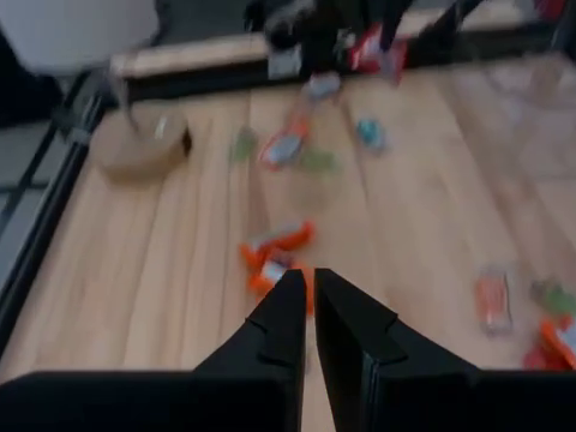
So is the point at x=497, y=82 further from the camera than 0.2 m, would you say? Yes
At what distance from the camera does the point at x=558, y=270 appear in metres? Round it. 0.38
What is the distance between the camera and the point at x=37, y=126 in metres? Round it. 2.20
Measure how far the point at x=558, y=270 and the point at x=11, y=99 are from each other. Report lengths in metres. Round it. 2.61
What depth does the camera see the point at x=11, y=99 at in metres? Round it. 2.11
Pick the farther one: the point at x=109, y=216 or the point at x=450, y=305. point at x=109, y=216
